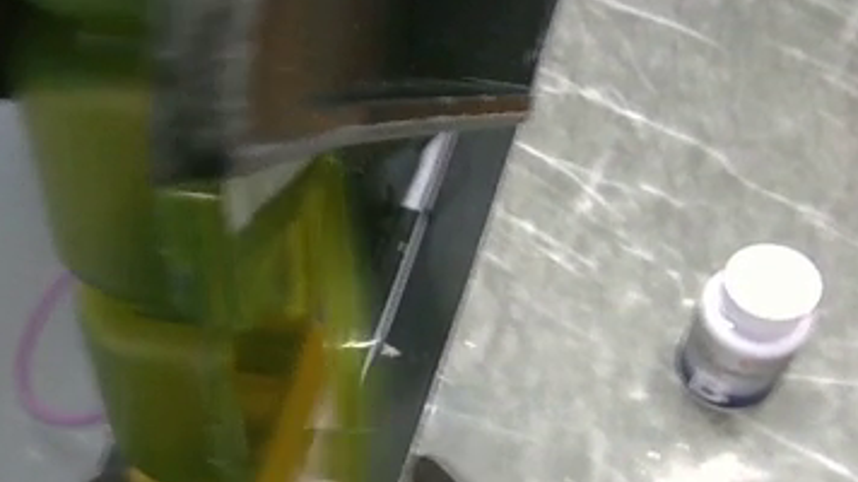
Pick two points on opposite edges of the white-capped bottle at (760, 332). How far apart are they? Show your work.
Actual size ~ 4.8 cm
Opposite edges: (697, 300), (796, 350)
Size in the image = sqrt((796 - 697)**2 + (350 - 300)**2) = 111 px
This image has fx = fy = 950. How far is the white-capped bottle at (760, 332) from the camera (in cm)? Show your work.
Distance from the camera = focal length * actual size / size in the image = 950 * 4.8 / 111 = 41.1 cm
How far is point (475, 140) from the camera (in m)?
0.592
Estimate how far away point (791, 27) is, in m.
0.598
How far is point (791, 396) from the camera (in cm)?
48.3
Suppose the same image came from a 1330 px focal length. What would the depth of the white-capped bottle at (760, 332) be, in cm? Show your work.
Distance from the camera = focal length * actual size / size in the image = 1330 * 4.8 / 111 = 57.5 cm
